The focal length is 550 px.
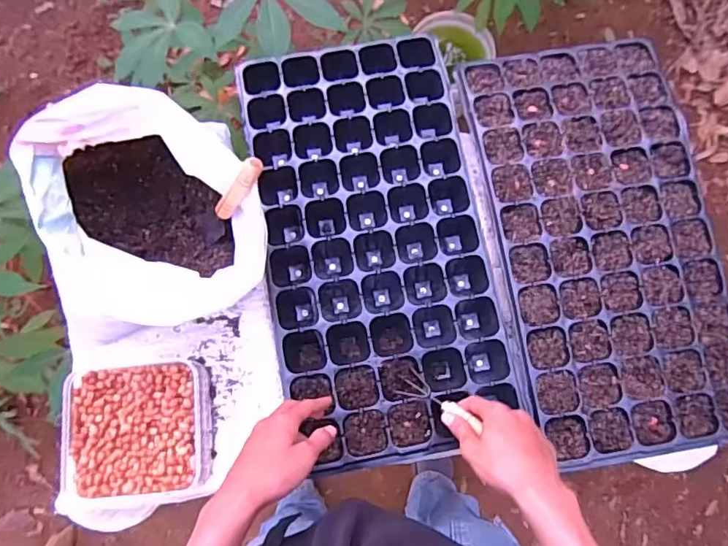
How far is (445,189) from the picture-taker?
0.699m

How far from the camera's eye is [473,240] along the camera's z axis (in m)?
0.679

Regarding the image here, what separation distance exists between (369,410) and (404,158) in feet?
1.101

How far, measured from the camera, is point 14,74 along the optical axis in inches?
57.96

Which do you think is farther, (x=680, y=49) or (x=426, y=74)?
(x=680, y=49)

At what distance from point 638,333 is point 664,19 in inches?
51.25

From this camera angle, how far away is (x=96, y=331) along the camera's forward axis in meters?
0.668

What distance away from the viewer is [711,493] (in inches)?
59.05

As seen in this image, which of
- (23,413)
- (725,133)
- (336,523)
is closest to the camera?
(336,523)

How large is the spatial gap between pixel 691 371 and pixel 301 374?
1.517 ft

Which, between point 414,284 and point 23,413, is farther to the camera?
point 23,413

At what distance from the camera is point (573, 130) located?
0.696 m

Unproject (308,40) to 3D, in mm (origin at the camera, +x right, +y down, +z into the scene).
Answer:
(-137, -581, 1367)

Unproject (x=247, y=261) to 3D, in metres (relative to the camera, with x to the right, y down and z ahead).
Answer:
(-0.122, -0.012, 0.578)

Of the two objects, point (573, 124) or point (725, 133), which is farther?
point (725, 133)

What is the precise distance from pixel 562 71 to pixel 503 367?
1.322 ft

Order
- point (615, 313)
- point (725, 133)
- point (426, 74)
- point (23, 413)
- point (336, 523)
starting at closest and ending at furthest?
1. point (336, 523)
2. point (615, 313)
3. point (426, 74)
4. point (23, 413)
5. point (725, 133)

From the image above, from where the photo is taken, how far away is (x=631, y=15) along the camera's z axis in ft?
4.935

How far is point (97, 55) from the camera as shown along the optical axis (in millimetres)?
1466

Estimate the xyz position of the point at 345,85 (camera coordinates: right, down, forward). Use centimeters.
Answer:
(-2.3, -24.8, 72.1)

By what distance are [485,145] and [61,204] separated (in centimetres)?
49.0

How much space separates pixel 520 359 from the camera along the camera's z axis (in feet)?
2.105

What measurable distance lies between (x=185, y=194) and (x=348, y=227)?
0.200m
